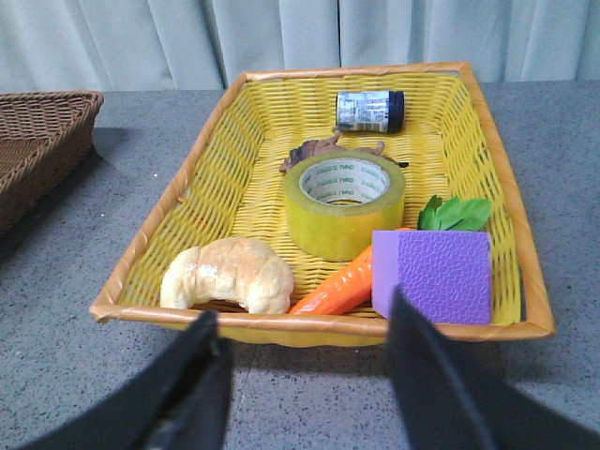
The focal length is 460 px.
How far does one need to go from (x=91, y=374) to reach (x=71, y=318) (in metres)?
0.068

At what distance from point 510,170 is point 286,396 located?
35.1 cm

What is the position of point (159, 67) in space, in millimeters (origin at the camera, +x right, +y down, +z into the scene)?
(-224, -240, 759)

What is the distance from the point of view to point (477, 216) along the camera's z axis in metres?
0.354

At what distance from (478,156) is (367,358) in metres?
0.216

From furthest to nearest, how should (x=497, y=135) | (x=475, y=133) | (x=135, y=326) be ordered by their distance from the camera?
(x=475, y=133), (x=497, y=135), (x=135, y=326)

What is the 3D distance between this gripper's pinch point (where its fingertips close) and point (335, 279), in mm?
230

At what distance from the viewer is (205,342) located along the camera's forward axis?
0.273ft

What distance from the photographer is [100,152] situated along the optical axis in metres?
0.627

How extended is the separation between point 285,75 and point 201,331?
526mm

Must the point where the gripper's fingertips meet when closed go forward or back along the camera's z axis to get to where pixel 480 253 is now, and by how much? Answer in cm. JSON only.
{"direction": "forward", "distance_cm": 17.6}

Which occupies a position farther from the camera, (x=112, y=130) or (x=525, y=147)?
(x=112, y=130)

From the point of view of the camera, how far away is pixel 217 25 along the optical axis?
0.701 m

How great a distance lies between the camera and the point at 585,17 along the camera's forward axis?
0.606 meters

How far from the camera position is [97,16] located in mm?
723

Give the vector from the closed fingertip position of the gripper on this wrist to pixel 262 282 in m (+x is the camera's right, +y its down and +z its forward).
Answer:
(-0.027, 0.016, 0.207)

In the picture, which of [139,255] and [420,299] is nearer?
[420,299]

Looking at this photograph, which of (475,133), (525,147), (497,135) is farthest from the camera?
(525,147)

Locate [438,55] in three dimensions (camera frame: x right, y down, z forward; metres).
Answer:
(0.204, -0.229, 0.672)

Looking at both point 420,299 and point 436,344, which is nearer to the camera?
point 436,344

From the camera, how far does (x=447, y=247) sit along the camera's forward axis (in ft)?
0.955

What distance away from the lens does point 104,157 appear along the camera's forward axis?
614 mm

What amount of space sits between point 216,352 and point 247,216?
386 millimetres

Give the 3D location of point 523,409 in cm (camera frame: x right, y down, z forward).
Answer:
(3.1, 2.6, 6.3)

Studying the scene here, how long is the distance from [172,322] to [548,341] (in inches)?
10.25

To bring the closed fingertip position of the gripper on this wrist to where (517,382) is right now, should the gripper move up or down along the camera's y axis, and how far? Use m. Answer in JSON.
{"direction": "down", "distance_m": 0.080}

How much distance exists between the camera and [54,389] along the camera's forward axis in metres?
0.340
